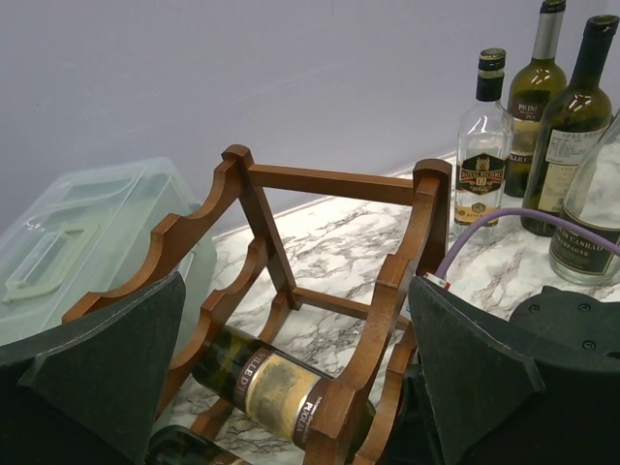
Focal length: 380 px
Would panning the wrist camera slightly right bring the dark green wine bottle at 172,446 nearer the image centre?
no
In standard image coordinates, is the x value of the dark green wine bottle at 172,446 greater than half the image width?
no
